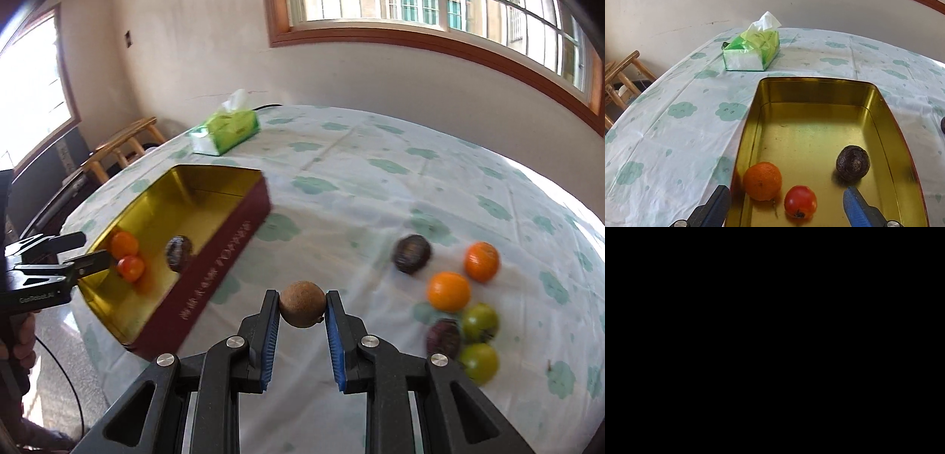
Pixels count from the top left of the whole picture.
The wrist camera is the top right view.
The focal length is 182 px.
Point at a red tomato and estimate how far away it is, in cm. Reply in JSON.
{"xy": [800, 201], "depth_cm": 15.5}
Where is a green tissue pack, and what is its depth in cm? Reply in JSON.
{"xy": [752, 53], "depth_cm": 33.1}
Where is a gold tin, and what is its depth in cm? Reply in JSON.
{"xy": [814, 87], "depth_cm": 25.8}
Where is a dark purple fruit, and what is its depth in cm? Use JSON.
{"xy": [852, 162], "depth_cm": 18.4}
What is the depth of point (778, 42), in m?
0.41
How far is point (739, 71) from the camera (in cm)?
36.3
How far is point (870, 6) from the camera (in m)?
0.66
